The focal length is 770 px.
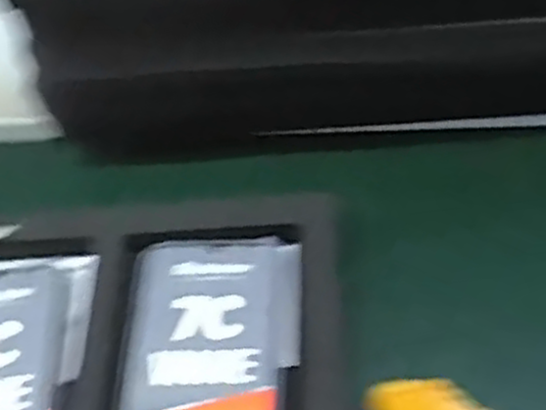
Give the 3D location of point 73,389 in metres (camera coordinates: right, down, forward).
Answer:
(-0.097, 0.090, 0.417)

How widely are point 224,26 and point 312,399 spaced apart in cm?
19.5

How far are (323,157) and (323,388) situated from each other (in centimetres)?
15.3

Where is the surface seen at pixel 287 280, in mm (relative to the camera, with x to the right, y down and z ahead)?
(9, 41, 443)

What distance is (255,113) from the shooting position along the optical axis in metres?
0.476

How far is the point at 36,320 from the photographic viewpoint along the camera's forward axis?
0.441m

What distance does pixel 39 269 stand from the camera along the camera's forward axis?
1.495ft

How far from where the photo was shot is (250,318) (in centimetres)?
42.8

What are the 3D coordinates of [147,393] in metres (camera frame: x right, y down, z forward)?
(-0.061, 0.093, 0.413)

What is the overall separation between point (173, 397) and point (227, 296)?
0.058 m

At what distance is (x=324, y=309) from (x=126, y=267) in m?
0.111

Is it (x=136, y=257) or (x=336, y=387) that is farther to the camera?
(x=136, y=257)

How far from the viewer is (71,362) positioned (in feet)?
1.393

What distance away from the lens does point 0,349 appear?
0.434 metres

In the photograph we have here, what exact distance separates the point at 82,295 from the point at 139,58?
132 millimetres

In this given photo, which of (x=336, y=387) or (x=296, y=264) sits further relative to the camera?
(x=296, y=264)

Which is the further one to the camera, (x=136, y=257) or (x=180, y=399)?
(x=136, y=257)

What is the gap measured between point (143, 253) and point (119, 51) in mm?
114

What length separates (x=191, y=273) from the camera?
1.458 feet

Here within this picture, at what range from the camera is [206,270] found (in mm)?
445

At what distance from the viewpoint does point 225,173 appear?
1.642 ft
